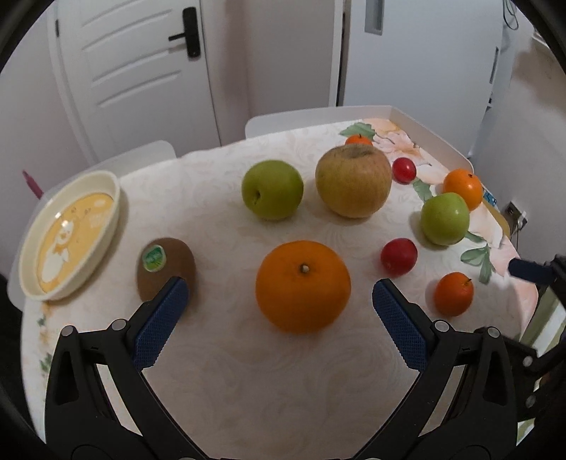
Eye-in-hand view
<question>What is the depth value of the spot at pixel (267, 135) in inches? Tell me briefly.</question>
<answer>Depth: 11.7 inches.</answer>
<question>Say which is more distant from the camera: the spot at pixel (362, 115) or the spot at pixel (257, 375). Tell me briefly.</question>
<answer>The spot at pixel (362, 115) is further away.</answer>
<question>Now determine: the spot at pixel (419, 269) or the spot at pixel (199, 105), which is farther from the camera? Tell me briefly.</question>
<answer>Farther: the spot at pixel (199, 105)</answer>
